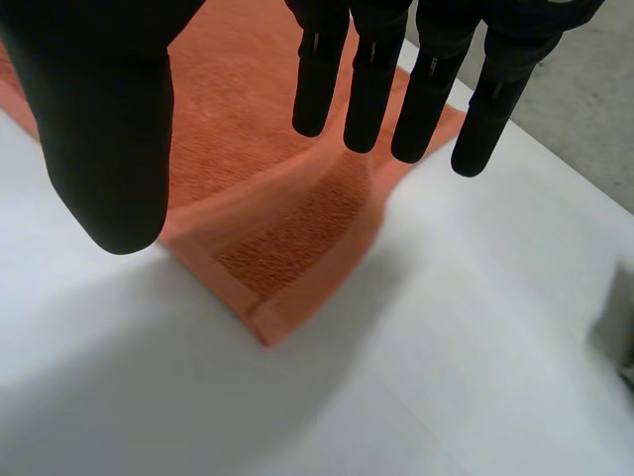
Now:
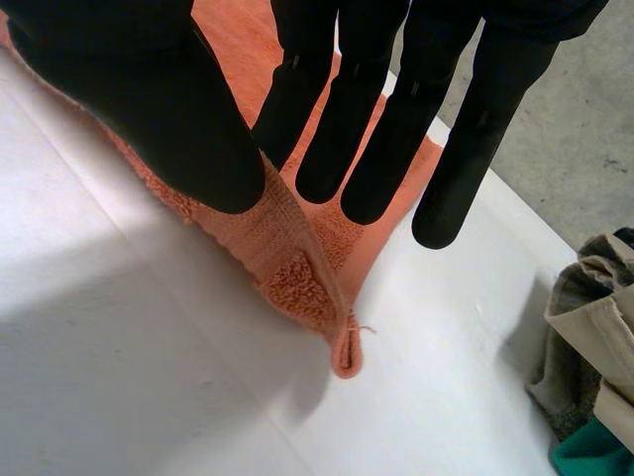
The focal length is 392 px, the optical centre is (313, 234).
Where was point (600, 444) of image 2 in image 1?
out of view
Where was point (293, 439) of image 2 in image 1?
[416, 411]
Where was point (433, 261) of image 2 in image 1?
[512, 254]
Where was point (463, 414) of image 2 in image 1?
[559, 394]
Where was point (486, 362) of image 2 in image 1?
[576, 347]
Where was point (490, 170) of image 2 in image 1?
[557, 157]
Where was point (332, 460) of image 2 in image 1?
[450, 429]
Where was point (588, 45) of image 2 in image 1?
out of view
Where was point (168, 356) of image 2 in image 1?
[311, 344]
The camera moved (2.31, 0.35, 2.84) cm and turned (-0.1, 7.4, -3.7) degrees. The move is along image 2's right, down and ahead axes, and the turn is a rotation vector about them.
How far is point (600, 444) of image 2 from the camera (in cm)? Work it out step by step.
In image 1: out of view, so can't triangulate
Depth by eye ≈ 18.4 cm
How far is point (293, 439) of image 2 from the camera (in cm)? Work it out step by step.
In image 1: (416, 411)
Lens distortion: small
Corrected for the turn = (416, 411) rotated by (0.1, -7.4, 3.7) degrees = (352, 411)
Shift in x = 352 - 293 = 59 px
Pixels from centre = 352 - 313 = 39 px
Depth = (focal length * move right - pixels from centre * move ahead) / shift = (392 * 2.31 - 39 * 2.84) / 59 = (905.52 - 110.76) / 59 = 794.76 / 59 = 13.5 cm
